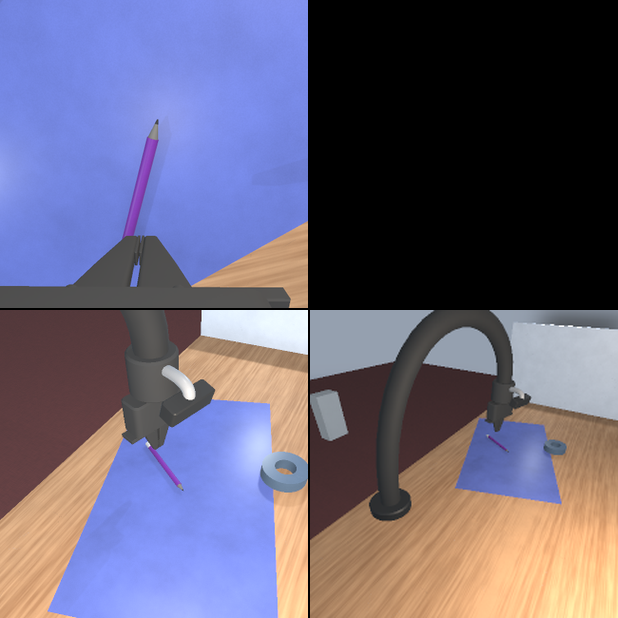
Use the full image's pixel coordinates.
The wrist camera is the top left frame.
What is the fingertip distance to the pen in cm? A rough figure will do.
5 cm
